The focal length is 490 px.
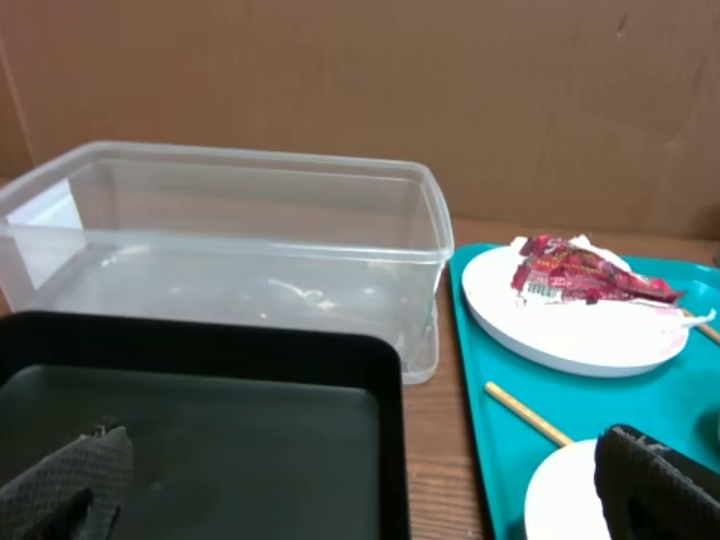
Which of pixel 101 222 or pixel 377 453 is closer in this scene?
pixel 377 453

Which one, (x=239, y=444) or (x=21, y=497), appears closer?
(x=21, y=497)

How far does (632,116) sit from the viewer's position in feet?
1.794

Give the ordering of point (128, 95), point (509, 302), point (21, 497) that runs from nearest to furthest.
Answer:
point (21, 497) → point (509, 302) → point (128, 95)

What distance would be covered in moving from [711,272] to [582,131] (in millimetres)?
205

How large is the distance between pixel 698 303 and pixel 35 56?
2.609ft

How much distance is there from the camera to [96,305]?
326 millimetres

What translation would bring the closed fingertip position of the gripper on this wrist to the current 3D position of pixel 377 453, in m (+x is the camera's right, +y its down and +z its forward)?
(0.010, 0.077, 0.199)

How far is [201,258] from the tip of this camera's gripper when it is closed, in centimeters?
23.4

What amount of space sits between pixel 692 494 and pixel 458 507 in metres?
0.222

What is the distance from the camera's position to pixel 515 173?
1.945ft

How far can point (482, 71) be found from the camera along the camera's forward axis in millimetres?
537

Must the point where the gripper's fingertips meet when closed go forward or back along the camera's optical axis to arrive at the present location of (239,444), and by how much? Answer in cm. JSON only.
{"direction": "forward", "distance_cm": 19.8}

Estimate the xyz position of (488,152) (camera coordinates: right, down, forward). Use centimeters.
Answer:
(15.4, -14.1, 58.3)

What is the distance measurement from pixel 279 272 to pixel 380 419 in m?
0.116

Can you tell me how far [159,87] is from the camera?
591 mm

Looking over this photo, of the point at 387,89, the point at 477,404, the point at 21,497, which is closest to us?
the point at 21,497

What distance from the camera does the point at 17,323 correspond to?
0.322 m

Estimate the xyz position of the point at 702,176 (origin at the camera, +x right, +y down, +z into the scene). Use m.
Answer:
(0.413, -0.113, 0.576)

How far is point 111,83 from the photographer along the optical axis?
597 mm

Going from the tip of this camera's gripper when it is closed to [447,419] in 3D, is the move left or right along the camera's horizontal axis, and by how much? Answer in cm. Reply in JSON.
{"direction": "right", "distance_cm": 5.9}

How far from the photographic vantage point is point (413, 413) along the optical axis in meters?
0.326

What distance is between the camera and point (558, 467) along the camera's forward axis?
0.781 ft

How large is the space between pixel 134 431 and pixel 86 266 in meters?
0.107

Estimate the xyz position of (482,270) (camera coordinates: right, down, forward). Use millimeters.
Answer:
(116, 1, 459)

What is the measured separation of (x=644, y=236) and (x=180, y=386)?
57.0 cm

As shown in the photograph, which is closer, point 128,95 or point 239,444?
point 239,444
